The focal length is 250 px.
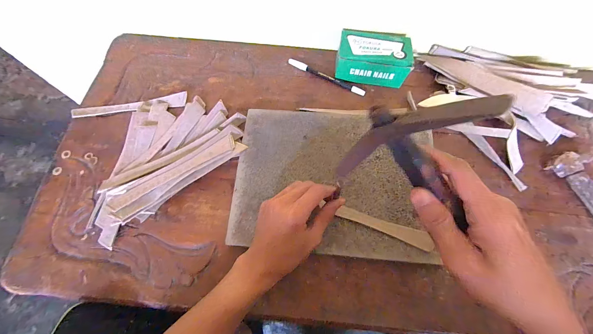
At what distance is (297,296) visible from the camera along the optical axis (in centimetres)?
32.2

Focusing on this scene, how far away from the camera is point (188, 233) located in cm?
35.1

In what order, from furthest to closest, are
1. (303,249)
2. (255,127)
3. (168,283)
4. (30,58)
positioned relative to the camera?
(30,58) → (255,127) → (168,283) → (303,249)

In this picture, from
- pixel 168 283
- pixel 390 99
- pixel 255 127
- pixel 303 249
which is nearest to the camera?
pixel 303 249

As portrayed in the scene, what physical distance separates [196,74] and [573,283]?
0.648 metres

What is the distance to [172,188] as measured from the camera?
0.349 metres

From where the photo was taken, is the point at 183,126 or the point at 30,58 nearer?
the point at 183,126

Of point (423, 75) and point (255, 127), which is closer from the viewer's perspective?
point (255, 127)

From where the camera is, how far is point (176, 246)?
344mm

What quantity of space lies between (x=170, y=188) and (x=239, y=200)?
0.319 feet

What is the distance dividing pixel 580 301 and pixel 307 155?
411mm

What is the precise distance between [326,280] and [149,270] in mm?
235

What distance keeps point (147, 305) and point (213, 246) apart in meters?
0.107

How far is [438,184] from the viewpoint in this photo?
0.642 ft

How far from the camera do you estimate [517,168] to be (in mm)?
387

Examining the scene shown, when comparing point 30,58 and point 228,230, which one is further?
point 30,58

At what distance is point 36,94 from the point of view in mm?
905

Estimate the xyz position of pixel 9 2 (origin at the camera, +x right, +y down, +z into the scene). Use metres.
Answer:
(-0.689, -0.395, 0.600)

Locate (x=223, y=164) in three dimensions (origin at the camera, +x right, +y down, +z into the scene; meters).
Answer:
(-0.112, -0.004, 0.380)

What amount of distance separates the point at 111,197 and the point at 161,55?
0.282m

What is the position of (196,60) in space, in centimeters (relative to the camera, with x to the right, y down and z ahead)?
(-18.6, -19.9, 46.6)

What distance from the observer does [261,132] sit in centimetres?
39.0

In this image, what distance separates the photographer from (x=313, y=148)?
386 mm
